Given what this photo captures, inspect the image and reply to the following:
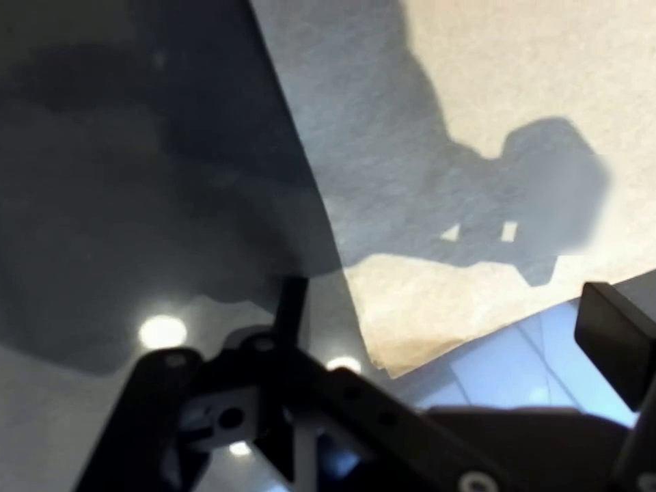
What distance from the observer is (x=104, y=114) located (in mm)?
127

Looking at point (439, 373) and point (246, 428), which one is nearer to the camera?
point (246, 428)

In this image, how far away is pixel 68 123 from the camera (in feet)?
0.415

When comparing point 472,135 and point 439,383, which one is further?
point 439,383

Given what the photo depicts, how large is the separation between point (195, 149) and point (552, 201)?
0.116m

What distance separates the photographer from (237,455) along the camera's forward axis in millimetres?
197

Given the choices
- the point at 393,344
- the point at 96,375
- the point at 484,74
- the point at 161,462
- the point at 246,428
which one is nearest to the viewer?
the point at 161,462

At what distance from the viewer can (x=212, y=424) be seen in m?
0.113

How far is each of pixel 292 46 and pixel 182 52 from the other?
0.027 meters

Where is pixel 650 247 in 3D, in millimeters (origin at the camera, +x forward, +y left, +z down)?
(186, -124, 0)

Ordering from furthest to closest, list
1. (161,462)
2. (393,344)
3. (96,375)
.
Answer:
(393,344)
(96,375)
(161,462)

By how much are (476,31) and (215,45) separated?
2.69 inches

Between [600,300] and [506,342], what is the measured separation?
0.194ft

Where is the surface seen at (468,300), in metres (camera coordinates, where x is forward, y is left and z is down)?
(0.182, -0.052, 0.020)

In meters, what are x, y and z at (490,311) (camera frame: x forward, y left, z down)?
(0.187, -0.062, 0.025)

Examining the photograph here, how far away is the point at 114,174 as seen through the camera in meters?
0.135

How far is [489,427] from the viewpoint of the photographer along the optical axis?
9.1cm

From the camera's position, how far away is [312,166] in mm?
144

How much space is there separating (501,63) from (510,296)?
86 millimetres

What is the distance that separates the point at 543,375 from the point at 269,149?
0.155 m

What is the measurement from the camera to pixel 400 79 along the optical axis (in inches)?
5.35

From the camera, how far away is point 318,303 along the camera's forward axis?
0.169m

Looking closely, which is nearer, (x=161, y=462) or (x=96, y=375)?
(x=161, y=462)
